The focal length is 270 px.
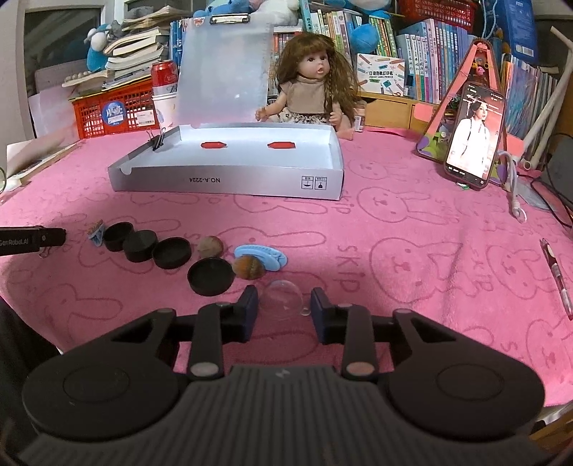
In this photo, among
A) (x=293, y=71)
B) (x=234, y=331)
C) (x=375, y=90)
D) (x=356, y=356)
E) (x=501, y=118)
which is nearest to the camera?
(x=356, y=356)

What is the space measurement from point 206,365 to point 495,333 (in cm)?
19.5

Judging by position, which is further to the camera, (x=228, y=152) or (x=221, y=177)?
(x=228, y=152)

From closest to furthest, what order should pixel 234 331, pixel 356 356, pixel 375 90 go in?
pixel 356 356, pixel 234 331, pixel 375 90

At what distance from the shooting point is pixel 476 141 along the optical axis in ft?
1.035

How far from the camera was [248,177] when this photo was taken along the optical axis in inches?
11.22

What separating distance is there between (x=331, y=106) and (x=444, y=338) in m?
0.524

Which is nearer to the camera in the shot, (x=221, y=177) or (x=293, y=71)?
(x=221, y=177)

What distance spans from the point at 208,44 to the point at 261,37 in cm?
13.2

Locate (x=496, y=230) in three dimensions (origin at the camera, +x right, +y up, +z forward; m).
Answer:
(0.253, -0.002, 0.243)

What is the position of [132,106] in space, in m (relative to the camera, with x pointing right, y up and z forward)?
(-0.430, 0.347, 0.612)

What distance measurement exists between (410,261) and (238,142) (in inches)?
14.16

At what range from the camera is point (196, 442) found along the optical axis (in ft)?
0.110

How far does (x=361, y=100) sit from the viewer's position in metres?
0.532

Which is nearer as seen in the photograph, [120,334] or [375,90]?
[120,334]

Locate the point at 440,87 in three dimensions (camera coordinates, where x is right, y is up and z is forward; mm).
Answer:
(398, 359, 524)

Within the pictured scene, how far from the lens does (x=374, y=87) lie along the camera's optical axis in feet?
1.785

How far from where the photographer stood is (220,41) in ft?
1.706

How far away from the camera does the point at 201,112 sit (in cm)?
56.0

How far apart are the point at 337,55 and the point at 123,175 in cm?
47.1

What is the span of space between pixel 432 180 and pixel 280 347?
337mm

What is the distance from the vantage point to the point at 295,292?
18.0cm

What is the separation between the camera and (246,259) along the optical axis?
18.8 centimetres
